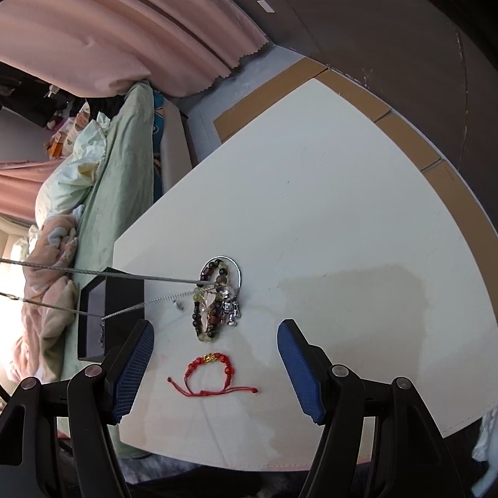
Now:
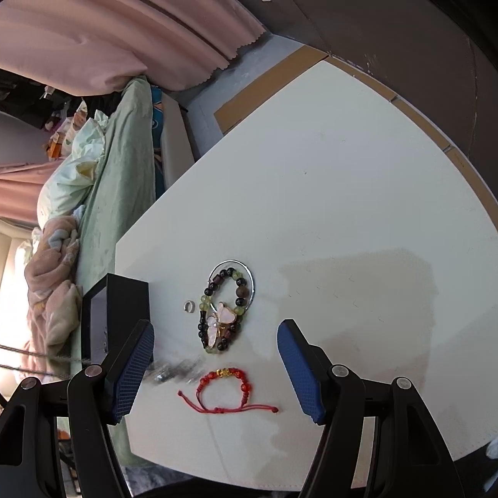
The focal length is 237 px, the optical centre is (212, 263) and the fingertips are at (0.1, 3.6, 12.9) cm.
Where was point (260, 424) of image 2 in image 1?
[241, 405]
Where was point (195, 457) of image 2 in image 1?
[180, 441]
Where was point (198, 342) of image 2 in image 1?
[191, 330]
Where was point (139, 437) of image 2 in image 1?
[128, 425]
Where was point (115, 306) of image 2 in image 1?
[113, 299]
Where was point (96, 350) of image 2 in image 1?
[92, 344]
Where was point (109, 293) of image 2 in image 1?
[108, 286]
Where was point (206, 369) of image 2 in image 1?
[194, 355]
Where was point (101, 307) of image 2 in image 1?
[99, 303]
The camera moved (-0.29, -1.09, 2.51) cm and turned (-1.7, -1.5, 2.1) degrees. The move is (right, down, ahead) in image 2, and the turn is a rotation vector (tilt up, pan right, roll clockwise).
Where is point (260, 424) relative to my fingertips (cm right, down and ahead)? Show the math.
In image 1: (241, 405)
Lens distortion: too large to triangulate
Depth by eye ~ 14.6 cm
Right of the camera ~ 3.6 cm
Down from the camera ~ 12.1 cm
From the fingertips = (right, down, depth) - fingertips = (3.6, 12.1, 14.6) - (0.1, 3.6, 12.9) = (3.5, 8.5, 1.7) cm
Would closing now pinch that exact spot? no
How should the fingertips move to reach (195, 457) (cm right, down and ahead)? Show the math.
In image 1: (180, 441)
Lens distortion: too large to triangulate
Depth by eye ~ 17.5 cm
Right of the camera ~ -1.7 cm
Down from the camera ~ 19.2 cm
From the fingertips = (right, down, depth) - fingertips = (-1.7, 19.2, 17.5) - (0.1, 3.6, 12.9) = (-1.8, 15.6, 4.6) cm
Would closing now pinch that exact spot? no
